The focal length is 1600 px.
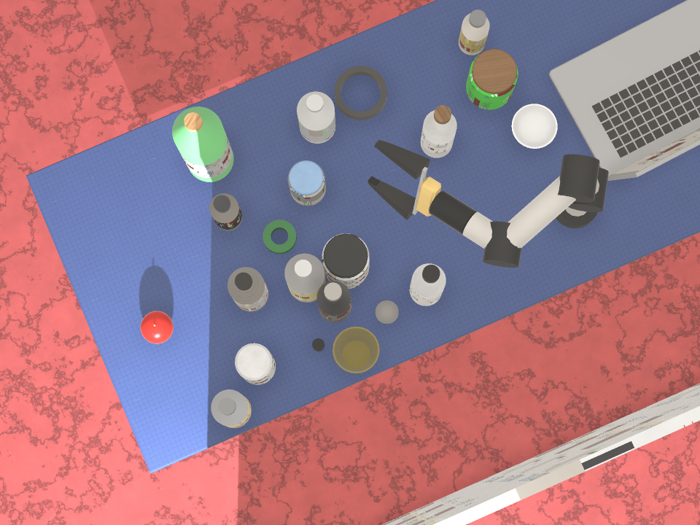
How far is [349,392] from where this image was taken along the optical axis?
12.061 feet

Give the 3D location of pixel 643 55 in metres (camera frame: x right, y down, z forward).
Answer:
(0.549, -0.387, 2.991)

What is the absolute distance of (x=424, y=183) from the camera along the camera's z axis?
2.793m

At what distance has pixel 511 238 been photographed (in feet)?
9.034

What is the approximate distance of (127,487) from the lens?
3.650 metres

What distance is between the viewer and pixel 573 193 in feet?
8.800

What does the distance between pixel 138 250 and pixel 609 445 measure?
3.193 ft

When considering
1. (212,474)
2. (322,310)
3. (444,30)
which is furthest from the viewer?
(212,474)

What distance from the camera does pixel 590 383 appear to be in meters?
3.675

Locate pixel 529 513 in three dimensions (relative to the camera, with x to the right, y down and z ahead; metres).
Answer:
(0.409, 0.571, 3.635)

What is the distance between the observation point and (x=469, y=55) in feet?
9.861

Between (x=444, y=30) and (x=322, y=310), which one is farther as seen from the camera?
(x=444, y=30)

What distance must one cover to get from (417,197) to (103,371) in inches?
45.34

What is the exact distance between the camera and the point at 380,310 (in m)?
2.901

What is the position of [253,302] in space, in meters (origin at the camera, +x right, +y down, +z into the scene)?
(-0.170, 0.070, 2.814)

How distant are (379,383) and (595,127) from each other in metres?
0.964

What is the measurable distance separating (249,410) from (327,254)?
319 mm

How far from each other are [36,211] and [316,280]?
1182 millimetres

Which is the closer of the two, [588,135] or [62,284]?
[588,135]

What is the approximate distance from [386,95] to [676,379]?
1.140 meters

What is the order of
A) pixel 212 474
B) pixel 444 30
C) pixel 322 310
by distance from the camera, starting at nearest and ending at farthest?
1. pixel 322 310
2. pixel 444 30
3. pixel 212 474

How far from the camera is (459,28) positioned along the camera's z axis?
3.013 metres

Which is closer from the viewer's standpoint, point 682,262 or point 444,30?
point 444,30
